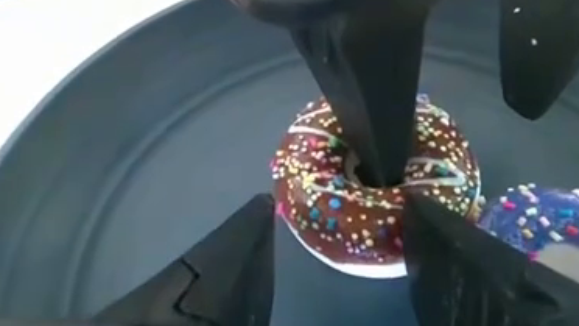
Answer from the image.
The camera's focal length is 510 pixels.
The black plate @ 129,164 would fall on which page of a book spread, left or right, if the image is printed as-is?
left
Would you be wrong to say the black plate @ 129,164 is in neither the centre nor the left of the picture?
yes
